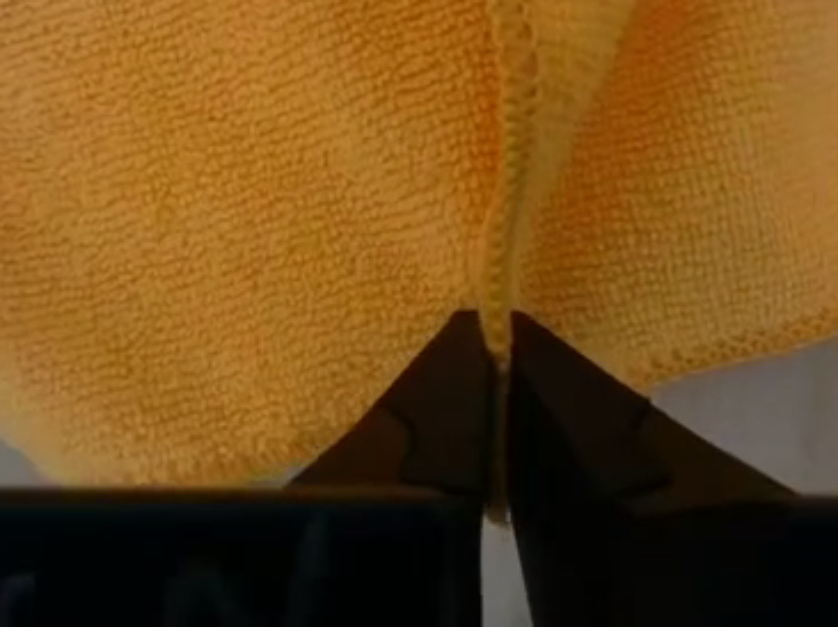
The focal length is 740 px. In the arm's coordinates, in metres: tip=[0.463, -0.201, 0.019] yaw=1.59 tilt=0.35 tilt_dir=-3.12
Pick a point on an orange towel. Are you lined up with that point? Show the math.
Orange towel: at (665, 74)
Spot straight below the gripper: (496, 344)
Error right in the picture ≈ 0.026 m
Error up in the picture ≈ 0.043 m
Picture right, in the arm's axes = (cos(yaw), sin(yaw)) = (cos(1.59), sin(1.59)) = (-0.019, 1.000)
Picture up, in the arm's axes = (-sin(yaw), cos(yaw)) = (-1.000, -0.019)
Move = error right · picture right + error up · picture up = 0.026 · (-0.019, 1.000) + 0.043 · (-1.000, -0.019) = (-0.043, 0.025) m
Goal = tip + move = (0.463, -0.201) + (-0.043, 0.025) = (0.420, -0.176) m
Length of the move = √((-0.043)² + 0.025²) = 0.050 m
Lined up (within 0.02 m)? 0.050 ≥ 0.02, so no
